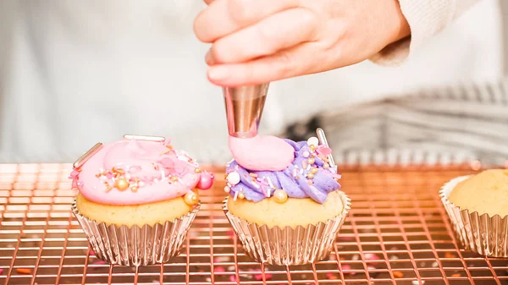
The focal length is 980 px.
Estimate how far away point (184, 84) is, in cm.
68.2
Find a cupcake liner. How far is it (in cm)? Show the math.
Pixel: (136, 240)
Edge pixels: (89, 240), (184, 238)
Apparent size = sqrt((184 - 89)^2 + (240 - 238)^2) = 95 px
Physical size: about 5.1 cm
Distance = focal length * physical size / apparent size = 980 * 5.1 / 95 = 52.6 cm
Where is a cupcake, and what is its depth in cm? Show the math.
Pixel: (136, 200)
Edge pixels: (92, 249), (179, 150)
Apparent size = sqrt((179 - 92)^2 + (249 - 150)^2) = 132 px
Physical size: about 7.0 cm
Distance = focal length * physical size / apparent size = 980 * 7.0 / 132 = 52.0 cm
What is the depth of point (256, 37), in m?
0.467
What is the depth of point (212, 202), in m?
0.576
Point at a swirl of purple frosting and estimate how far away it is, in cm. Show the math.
Pixel: (289, 177)
Edge pixels: (228, 184), (336, 172)
Apparent size = sqrt((336 - 228)^2 + (184 - 172)^2) = 109 px
Physical size: about 5.8 cm
Distance = focal length * physical size / apparent size = 980 * 5.8 / 109 = 52.1 cm
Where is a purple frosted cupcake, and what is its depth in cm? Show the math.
Pixel: (288, 206)
Edge pixels: (237, 233), (339, 178)
Apparent size = sqrt((339 - 237)^2 + (233 - 178)^2) = 116 px
Physical size: about 6.2 cm
Distance = focal length * physical size / apparent size = 980 * 6.2 / 116 = 52.4 cm
